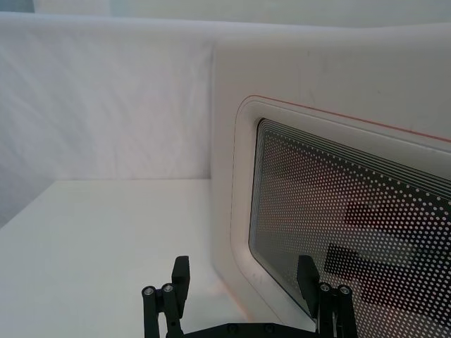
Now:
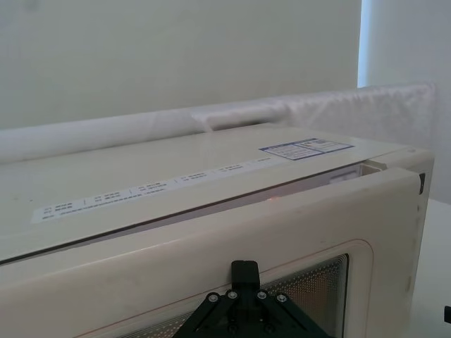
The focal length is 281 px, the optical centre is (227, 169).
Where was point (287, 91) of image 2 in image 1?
out of view
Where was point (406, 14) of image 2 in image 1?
out of view
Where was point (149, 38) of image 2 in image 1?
out of view
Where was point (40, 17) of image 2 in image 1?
out of view
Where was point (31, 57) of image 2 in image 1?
out of view
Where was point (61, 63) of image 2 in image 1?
out of view
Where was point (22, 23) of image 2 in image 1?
out of view
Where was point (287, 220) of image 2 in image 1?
out of view
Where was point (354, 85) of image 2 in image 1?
out of view
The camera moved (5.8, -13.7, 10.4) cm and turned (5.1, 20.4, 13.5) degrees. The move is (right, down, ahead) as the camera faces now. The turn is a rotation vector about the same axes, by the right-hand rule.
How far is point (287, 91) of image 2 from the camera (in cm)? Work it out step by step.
Same point in image 1: out of view, so can't triangulate
Depth ≈ 72.0 cm
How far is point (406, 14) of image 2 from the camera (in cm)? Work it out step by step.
Same point in image 1: out of view, so can't triangulate
Depth ≈ 77.2 cm
